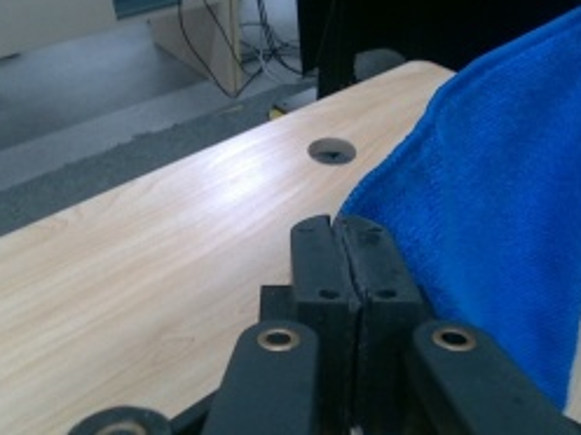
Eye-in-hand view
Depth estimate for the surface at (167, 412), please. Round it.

0.31 meters

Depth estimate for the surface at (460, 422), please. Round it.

0.06 meters

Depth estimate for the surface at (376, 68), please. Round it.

1.76 meters

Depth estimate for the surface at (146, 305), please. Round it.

0.37 meters

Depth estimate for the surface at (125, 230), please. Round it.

0.43 meters

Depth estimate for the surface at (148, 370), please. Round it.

0.33 meters

